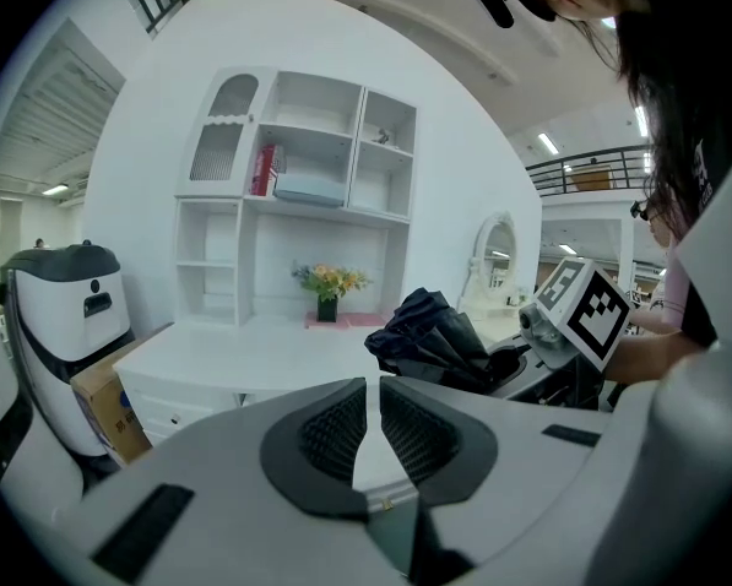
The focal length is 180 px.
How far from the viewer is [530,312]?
0.15 m

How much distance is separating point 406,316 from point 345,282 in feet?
1.80

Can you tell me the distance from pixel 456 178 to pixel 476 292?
84.0cm

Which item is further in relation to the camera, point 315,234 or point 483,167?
point 483,167

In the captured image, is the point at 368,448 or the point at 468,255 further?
the point at 468,255

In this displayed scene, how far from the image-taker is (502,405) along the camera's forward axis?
0.204 feet

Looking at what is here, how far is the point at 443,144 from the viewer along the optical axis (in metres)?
0.99

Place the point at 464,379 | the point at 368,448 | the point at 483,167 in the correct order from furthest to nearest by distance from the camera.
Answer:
the point at 483,167
the point at 368,448
the point at 464,379

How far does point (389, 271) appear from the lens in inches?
37.91

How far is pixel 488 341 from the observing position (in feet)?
3.03

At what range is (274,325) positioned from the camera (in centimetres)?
74.9

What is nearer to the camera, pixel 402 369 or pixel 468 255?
pixel 402 369

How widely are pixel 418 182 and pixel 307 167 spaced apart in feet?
2.12

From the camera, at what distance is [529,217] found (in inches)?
55.85

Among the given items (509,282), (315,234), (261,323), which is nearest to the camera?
(261,323)

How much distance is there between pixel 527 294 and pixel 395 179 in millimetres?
1694

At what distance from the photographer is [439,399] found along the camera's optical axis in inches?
2.93

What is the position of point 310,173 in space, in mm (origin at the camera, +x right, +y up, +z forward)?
(-281, 607, 823)

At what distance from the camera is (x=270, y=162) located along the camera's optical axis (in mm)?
623

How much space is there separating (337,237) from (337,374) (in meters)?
0.68

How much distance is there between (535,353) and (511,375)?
35 millimetres

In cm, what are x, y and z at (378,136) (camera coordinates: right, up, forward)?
(6.8, 89.5, 86.8)

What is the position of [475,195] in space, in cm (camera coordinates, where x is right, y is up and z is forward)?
(80.1, 71.7, 114.9)
